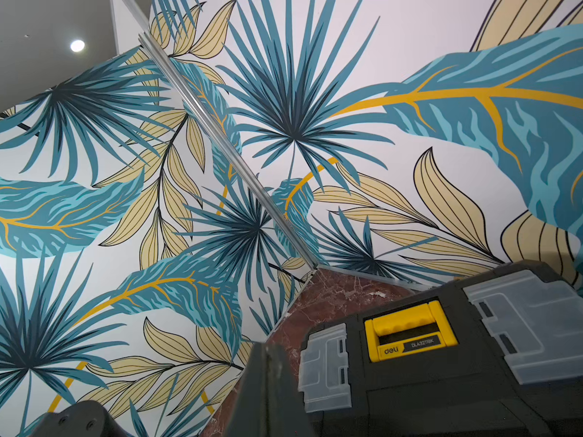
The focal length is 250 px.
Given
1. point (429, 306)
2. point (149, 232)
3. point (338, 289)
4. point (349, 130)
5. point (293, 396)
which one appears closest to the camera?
point (293, 396)

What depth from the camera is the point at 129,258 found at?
66.9 centimetres

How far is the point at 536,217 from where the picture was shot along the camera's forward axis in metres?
0.419

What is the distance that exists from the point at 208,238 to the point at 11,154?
0.534 meters

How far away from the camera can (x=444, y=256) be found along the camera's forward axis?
1.912 ft

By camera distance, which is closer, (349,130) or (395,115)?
(395,115)

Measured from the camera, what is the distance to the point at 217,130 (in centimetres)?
80.3

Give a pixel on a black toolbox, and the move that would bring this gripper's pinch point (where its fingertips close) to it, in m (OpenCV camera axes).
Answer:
[452,359], offset (0.214, 0.119, 0.247)

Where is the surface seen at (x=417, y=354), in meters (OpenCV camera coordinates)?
(0.175, 0.179, 0.370)

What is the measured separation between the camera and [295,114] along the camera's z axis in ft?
1.882

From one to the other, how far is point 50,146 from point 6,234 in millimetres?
224

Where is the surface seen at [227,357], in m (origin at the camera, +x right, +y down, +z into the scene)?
(-0.227, 0.448, 0.836)

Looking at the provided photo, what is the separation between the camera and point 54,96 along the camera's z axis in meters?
0.575

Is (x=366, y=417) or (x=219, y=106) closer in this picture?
(x=366, y=417)

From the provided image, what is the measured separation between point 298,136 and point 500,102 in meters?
0.371

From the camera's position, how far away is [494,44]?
0.317 m

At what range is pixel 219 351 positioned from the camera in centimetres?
82.2

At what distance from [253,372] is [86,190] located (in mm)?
775
